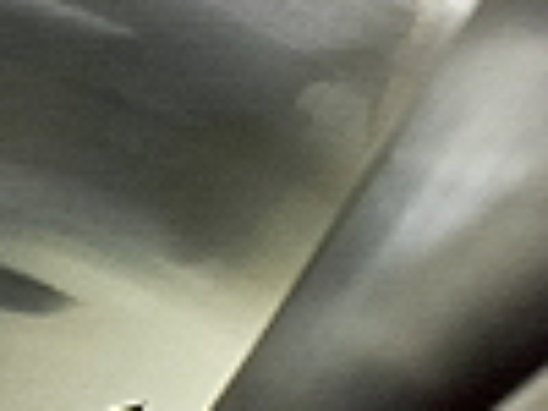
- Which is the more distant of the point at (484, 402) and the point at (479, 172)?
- The point at (484, 402).
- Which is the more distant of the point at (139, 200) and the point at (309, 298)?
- The point at (309, 298).
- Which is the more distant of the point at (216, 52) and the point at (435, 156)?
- The point at (435, 156).
